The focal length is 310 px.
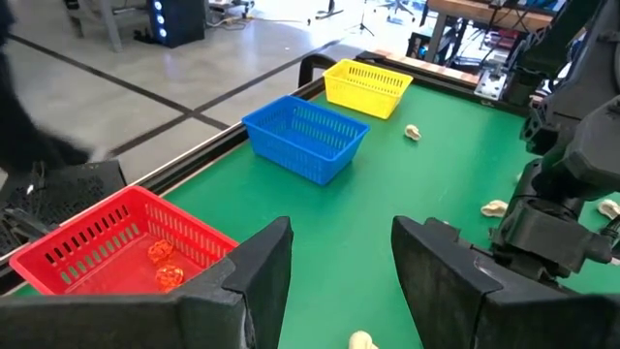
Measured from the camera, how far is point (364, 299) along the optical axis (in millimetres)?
303

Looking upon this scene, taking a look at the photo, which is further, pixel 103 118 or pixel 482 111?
pixel 103 118

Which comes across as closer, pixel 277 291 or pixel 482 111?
pixel 277 291

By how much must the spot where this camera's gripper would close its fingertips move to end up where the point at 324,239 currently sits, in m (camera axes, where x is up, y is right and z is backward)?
(-0.052, 0.002, -0.246)

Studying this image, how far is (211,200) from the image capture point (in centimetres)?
38.6

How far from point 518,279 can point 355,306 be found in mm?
255

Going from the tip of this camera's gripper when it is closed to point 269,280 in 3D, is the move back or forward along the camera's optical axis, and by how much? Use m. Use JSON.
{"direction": "back", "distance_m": 0.035}

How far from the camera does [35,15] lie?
3.13 meters

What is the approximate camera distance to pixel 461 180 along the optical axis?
1.530 ft

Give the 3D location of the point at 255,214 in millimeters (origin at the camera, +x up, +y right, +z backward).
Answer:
(-45, -69, -375)

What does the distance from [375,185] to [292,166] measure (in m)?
0.12

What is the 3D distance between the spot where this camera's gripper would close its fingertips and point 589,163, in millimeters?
190

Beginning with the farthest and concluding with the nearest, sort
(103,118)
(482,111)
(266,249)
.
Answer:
(103,118) → (482,111) → (266,249)

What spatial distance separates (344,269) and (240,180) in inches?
7.19

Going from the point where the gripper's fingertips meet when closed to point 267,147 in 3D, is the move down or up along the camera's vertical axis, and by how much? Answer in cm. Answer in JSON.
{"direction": "up", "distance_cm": 6.0}

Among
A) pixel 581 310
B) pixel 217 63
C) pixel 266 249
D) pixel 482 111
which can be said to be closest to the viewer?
pixel 581 310

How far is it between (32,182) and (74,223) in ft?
2.04

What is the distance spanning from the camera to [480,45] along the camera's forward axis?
10.501 ft

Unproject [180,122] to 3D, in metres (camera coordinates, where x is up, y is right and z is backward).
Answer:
(0.328, -0.799, -1.888)

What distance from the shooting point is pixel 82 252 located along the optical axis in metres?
0.28

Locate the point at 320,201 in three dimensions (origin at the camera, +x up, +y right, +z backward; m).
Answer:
(-0.031, 0.009, -0.404)

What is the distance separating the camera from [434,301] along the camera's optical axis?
0.247 feet

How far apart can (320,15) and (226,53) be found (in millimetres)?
1613

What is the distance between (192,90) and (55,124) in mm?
824

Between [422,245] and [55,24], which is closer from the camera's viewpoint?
[422,245]

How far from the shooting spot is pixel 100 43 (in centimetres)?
277.4

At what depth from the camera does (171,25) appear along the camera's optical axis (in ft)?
9.09
